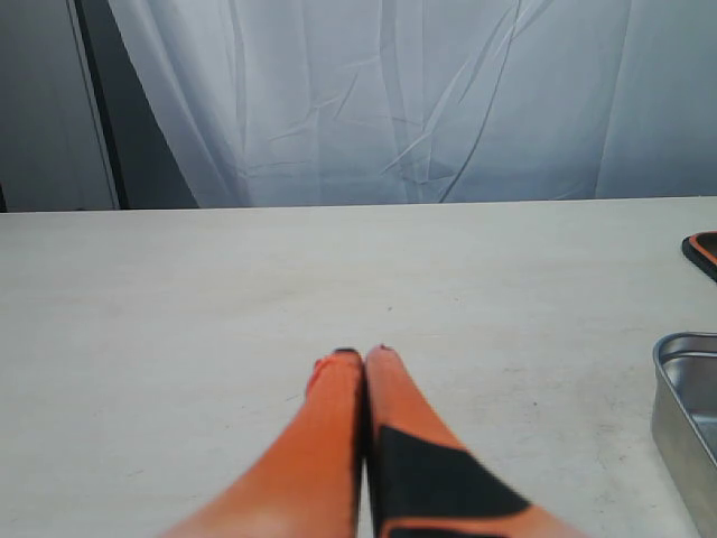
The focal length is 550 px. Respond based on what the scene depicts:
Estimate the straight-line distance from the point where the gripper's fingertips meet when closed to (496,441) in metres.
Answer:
0.275

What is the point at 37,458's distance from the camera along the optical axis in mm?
351

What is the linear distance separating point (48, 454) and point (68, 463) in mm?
18

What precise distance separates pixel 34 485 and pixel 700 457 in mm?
376

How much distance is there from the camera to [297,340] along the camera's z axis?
1.494ft

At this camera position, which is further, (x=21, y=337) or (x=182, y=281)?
(x=182, y=281)

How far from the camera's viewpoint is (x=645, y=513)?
0.314m

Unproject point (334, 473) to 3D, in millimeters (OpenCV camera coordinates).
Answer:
(-3, 30, 72)

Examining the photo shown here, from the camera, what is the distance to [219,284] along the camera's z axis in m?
0.535

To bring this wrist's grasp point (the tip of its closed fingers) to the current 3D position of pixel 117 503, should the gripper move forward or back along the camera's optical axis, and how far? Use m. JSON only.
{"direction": "forward", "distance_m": 0.203}

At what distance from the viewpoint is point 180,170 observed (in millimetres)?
821

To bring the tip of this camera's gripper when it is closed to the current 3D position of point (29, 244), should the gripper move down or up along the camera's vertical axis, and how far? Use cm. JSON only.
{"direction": "up", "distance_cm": 3.1}

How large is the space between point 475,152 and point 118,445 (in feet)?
1.903

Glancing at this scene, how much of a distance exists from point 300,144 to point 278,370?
15.89 inches

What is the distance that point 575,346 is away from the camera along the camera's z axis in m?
0.446

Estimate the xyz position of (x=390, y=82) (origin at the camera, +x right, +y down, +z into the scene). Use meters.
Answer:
(0.044, -0.212, 0.723)

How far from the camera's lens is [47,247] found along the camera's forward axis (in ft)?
2.003

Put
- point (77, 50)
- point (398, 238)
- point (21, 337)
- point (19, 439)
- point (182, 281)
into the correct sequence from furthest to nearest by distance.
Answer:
point (77, 50) > point (398, 238) > point (182, 281) > point (21, 337) > point (19, 439)

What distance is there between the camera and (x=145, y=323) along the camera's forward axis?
48.1 cm

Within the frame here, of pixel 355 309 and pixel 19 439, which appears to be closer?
pixel 19 439

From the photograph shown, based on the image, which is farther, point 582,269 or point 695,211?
point 695,211

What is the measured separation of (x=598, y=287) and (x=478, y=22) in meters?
0.369

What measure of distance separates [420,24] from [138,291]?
1.515ft

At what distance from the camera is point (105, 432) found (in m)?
0.371

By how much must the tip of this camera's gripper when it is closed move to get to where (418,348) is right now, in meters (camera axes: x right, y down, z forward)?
(0.048, 0.052, 0.326)

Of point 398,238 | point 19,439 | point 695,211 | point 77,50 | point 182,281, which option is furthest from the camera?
point 77,50

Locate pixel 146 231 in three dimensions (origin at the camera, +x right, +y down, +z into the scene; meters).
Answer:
(-0.243, -0.015, 0.640)
